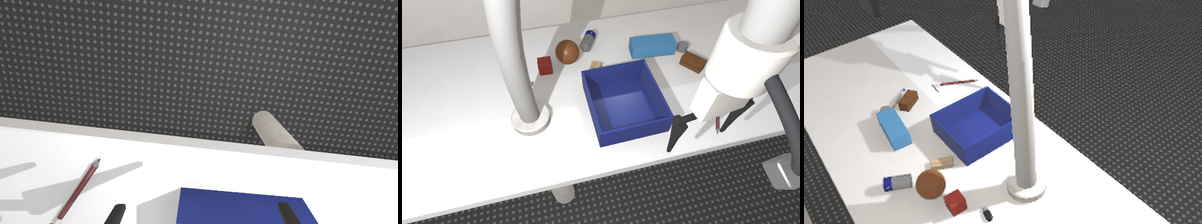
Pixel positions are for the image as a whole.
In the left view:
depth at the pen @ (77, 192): 10.8 inches
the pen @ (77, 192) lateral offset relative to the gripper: left 6.4 inches
